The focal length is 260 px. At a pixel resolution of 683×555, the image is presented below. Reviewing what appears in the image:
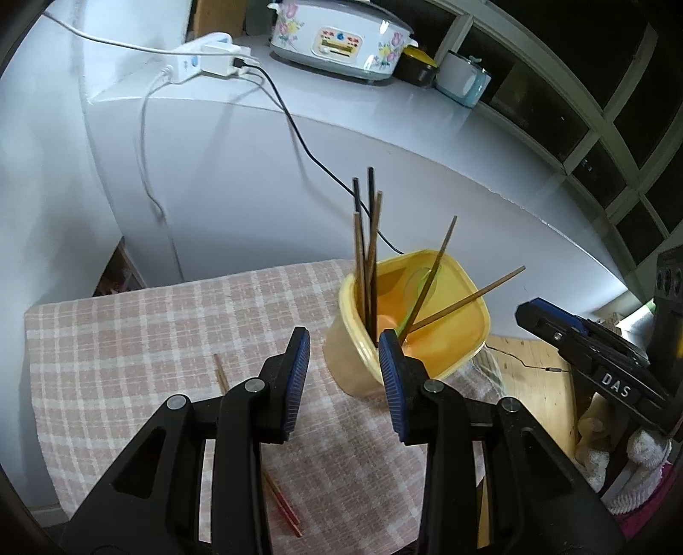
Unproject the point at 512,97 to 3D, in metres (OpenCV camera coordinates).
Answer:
(1.231, -1.244, 1.293)

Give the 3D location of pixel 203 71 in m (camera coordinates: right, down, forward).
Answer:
(-0.199, -0.284, 0.255)

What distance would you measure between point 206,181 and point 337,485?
1.379ft

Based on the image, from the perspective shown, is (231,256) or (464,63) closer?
(231,256)

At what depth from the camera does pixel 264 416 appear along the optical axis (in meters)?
0.07

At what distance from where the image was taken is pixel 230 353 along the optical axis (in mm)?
269

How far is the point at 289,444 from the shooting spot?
0.23 m

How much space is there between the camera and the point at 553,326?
125 millimetres

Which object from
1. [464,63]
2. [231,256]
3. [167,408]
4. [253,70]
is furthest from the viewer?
[464,63]

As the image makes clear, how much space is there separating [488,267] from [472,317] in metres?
0.23

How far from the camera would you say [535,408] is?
2.021ft

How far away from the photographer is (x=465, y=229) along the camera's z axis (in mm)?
363

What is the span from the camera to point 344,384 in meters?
0.27

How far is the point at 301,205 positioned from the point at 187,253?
0.28 meters

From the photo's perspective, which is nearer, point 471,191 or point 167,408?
point 167,408

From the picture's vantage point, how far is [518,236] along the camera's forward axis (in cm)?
36.3

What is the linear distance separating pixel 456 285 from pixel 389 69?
1.372ft

